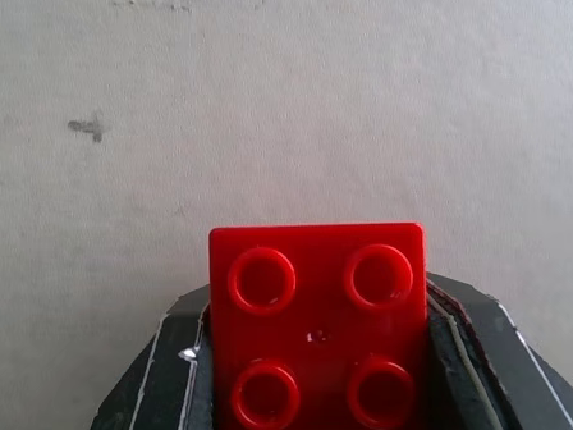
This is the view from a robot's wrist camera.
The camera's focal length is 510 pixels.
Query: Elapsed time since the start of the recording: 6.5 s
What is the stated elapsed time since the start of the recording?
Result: 6.5 seconds
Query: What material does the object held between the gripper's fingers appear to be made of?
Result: It appears to be made of glossy plastic.
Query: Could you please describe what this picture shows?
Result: The picture shows a red toy brick with four round studs between two dark gripper fingers, against a plain, light grey surface with a few dark marks.
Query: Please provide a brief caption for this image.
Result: Red toy brick held by a gripper
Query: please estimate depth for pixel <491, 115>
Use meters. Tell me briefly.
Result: Maybe 0.136 metres.
